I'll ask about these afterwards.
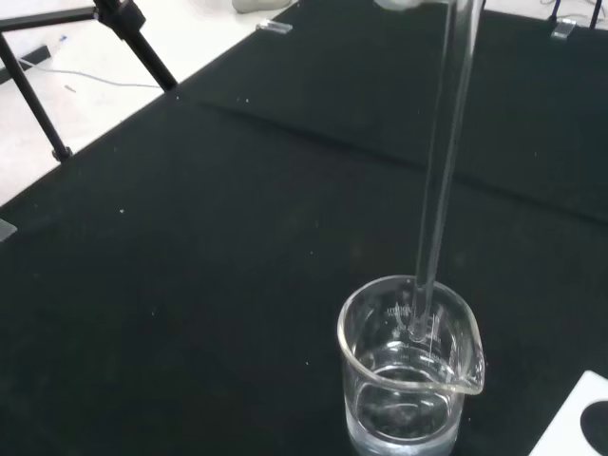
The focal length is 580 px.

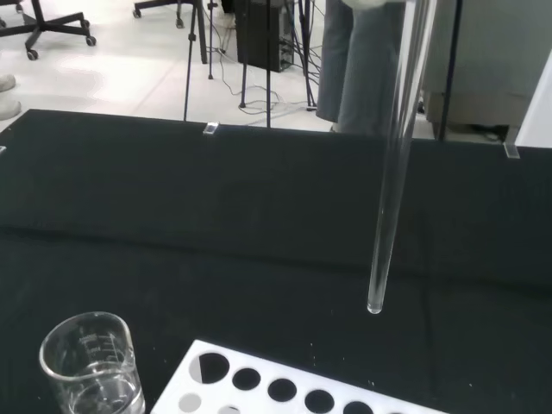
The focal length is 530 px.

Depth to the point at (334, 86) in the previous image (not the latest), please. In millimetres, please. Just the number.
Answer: 641
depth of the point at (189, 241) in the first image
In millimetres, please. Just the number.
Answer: 480
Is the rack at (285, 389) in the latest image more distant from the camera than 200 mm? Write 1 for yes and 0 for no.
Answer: 1
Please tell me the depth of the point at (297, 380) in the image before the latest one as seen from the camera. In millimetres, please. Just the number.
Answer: 378
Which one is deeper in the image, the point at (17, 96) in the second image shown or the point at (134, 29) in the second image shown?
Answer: point at (134, 29) in the second image shown
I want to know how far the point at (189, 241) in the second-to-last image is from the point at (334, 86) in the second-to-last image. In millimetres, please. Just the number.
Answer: 265
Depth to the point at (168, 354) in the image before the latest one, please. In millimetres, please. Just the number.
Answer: 400
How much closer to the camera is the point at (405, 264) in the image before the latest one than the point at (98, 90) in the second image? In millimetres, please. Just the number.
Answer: 2328
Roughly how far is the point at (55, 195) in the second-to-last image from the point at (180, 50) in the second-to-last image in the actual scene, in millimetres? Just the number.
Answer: 1876
